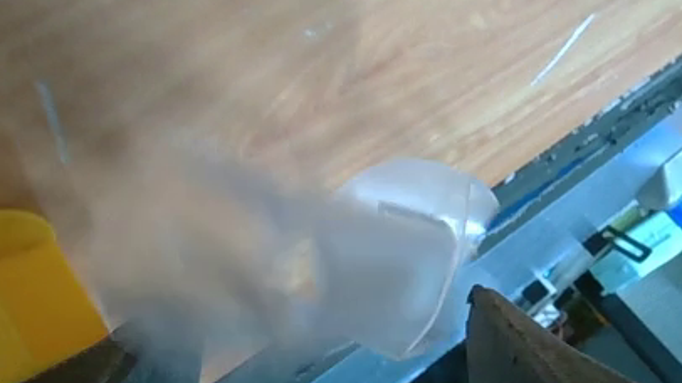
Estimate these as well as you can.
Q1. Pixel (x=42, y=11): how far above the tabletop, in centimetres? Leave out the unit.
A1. 0.0

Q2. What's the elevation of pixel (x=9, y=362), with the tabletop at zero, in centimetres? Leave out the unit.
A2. 2.8

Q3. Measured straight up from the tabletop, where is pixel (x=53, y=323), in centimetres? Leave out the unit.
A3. 2.5

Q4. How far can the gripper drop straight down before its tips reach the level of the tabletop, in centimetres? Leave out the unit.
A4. 4.1

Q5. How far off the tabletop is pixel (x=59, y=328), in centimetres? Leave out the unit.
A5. 2.6

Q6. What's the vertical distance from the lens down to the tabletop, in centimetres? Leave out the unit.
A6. 7.7

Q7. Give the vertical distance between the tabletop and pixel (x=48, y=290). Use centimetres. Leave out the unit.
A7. 1.9

